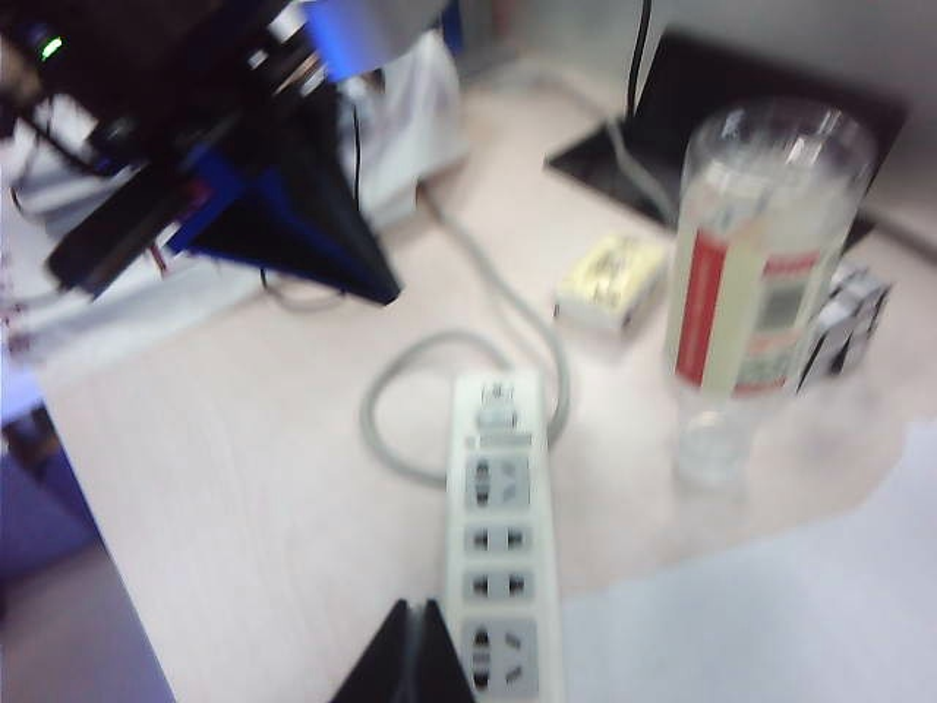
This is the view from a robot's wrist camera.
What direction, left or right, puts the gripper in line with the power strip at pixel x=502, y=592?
right
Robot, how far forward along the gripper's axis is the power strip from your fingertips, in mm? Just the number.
149
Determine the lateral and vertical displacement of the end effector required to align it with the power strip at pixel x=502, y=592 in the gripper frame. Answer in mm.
18 right, 183 down
